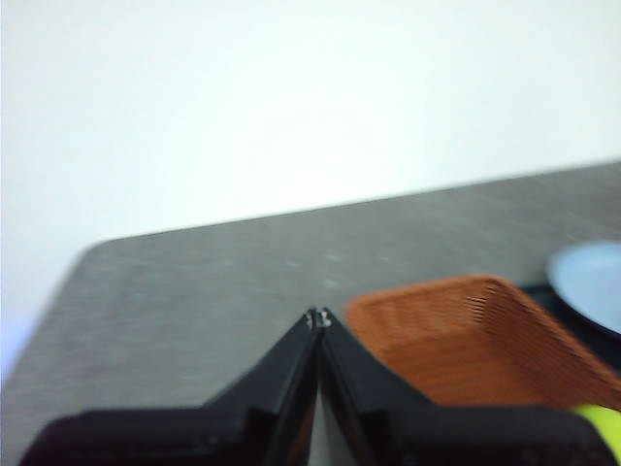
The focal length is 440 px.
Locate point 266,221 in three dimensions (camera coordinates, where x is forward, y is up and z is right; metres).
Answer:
(0.820, 0.022, -0.096)

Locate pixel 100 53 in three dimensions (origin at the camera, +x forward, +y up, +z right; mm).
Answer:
(669, 272, -328)

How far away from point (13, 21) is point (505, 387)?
2.598 feet

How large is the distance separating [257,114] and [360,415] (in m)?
0.732

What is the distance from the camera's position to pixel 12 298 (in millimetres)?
799

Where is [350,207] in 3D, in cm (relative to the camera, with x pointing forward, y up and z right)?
(84.1, 5.1, 6.3)

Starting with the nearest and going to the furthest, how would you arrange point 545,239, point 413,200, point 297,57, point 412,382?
point 412,382
point 545,239
point 297,57
point 413,200

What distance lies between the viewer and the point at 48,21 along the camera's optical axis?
63.7cm

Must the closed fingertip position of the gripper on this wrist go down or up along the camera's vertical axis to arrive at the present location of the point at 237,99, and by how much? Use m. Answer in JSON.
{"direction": "up", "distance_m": 0.252}

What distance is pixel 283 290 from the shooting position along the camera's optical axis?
0.621 m

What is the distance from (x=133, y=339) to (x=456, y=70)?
685mm

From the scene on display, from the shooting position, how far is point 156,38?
675 mm

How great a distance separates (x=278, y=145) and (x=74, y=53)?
0.340 meters

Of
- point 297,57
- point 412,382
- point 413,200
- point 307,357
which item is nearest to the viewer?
point 307,357

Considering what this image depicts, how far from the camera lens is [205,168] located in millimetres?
782

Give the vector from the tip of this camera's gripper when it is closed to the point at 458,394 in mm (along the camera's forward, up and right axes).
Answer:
(297, -129, 137)

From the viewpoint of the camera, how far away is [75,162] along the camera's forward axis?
0.735m

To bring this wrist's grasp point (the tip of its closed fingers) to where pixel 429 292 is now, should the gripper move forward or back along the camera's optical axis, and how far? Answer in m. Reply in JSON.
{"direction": "forward", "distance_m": 0.367}

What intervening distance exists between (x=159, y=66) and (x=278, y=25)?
19.8 centimetres

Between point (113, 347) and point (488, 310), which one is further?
point (113, 347)

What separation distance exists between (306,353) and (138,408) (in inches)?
16.93

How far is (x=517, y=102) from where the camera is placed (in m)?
0.849

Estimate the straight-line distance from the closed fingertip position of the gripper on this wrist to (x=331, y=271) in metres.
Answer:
0.521

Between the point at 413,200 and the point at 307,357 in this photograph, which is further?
the point at 413,200

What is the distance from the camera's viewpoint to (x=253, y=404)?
0.260 feet

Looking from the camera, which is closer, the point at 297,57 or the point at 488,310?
the point at 488,310

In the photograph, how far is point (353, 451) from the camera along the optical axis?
0.260 ft
